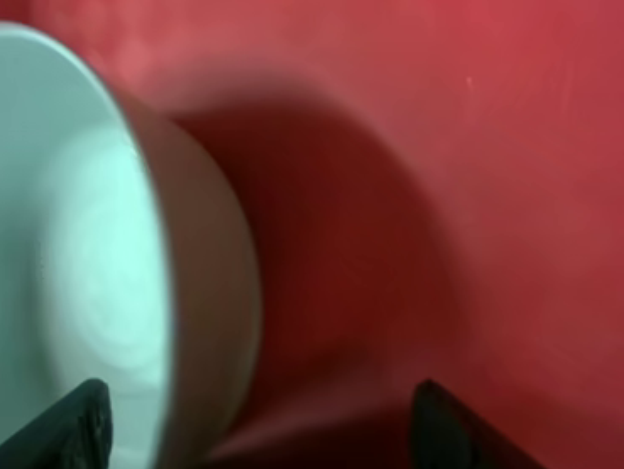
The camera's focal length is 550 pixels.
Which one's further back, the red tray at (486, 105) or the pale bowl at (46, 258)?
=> The pale bowl
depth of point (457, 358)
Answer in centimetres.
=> Around 11.0 centimetres
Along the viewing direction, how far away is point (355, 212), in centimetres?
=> Around 12.0 centimetres
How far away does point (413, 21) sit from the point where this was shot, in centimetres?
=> Around 11.5 centimetres
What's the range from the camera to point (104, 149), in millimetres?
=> Around 146 millimetres
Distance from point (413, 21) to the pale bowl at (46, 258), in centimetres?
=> Around 12.5 centimetres
